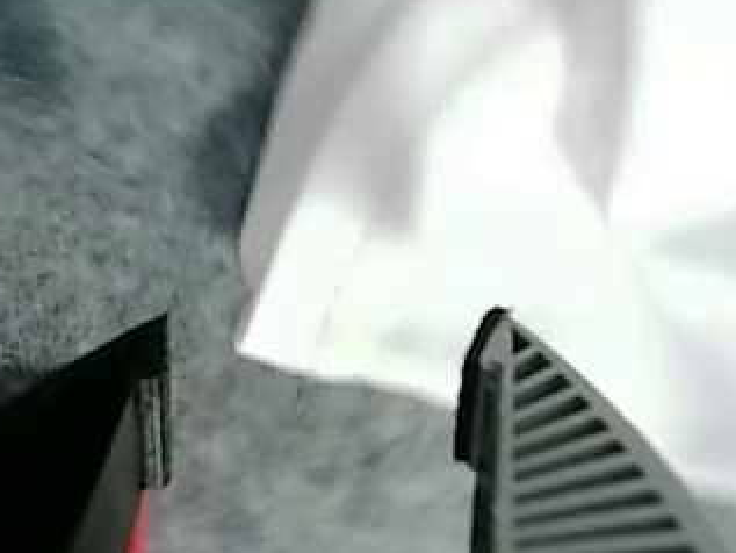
camera depth of the surface at [3, 203] (meters): 0.14
3D distance between the surface at [446, 98] and the surface at [77, 537] (meters): 0.07
depth at the surface at [114, 175] (meters): 0.14
